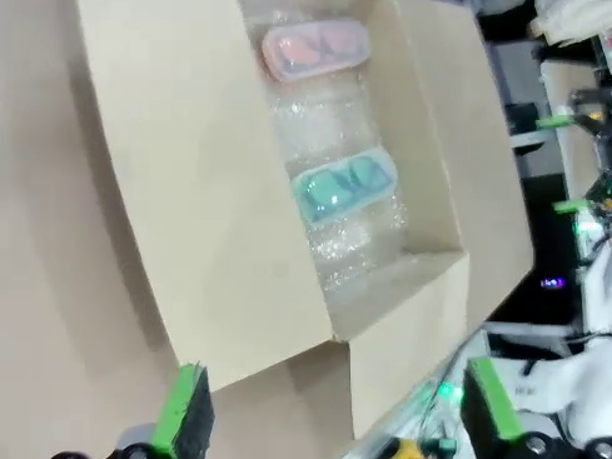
Question: Which object has the greater depth, the surface at <99, 313> or the surface at <533, 34>? Tell me briefly.
Answer: Looks like the surface at <533, 34>.

Question: Which object has the greater depth, the surface at <489, 118> or the surface at <222, 334>? Tell me briefly.
Answer: Looks like the surface at <489, 118>.

Question: Which object has the greater depth, the surface at <18, 9> or the surface at <341, 46>? Tell me briefly.
Answer: Looks like the surface at <341, 46>.

Question: For this image, determine the depth of the surface at <572, 130>. Measure in millimetres. Tell me briefly.
Answer: 1753mm, roughly.

Question: In the actual world, the surface at <222, 334> is how far from the surface at <489, 118>? Measure in millimetres. Tell me briefly.
Answer: My estimate is 749mm.

